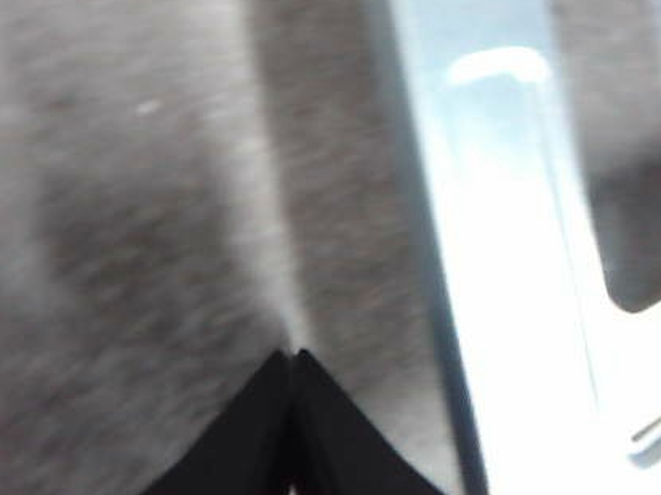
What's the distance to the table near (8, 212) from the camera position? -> Roughly 10 cm.
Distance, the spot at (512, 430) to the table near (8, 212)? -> Roughly 8 cm.
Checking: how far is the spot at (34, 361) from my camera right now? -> Roughly 11 cm.
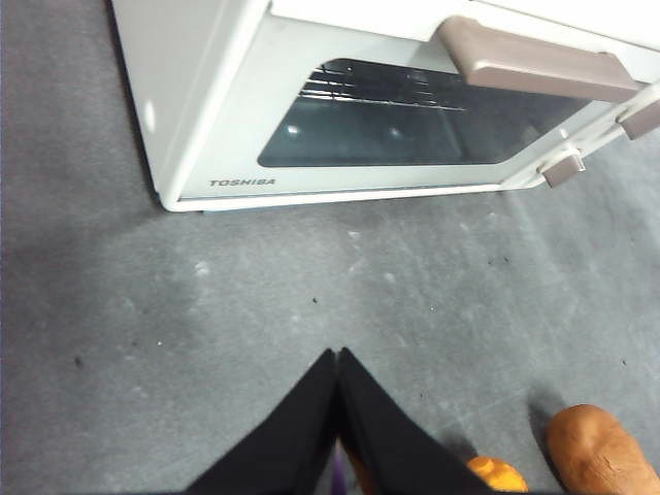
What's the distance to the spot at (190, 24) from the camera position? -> Roughly 20 cm.
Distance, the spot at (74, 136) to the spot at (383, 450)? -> Roughly 30 cm.
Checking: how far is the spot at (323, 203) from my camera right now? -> Roughly 37 cm.
